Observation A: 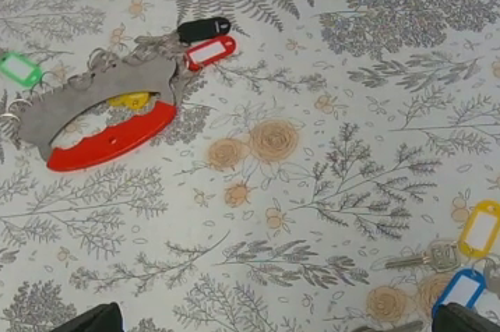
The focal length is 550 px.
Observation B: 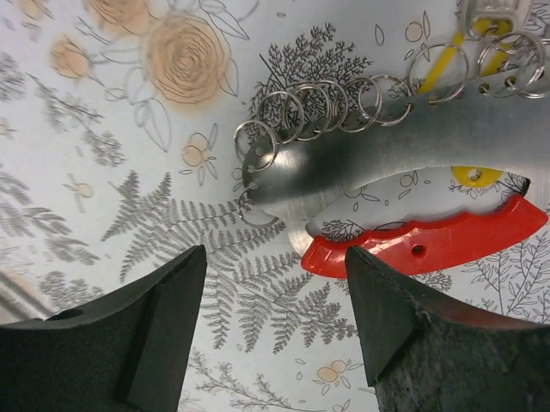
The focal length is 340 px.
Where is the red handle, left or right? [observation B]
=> right
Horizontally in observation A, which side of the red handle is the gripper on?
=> right
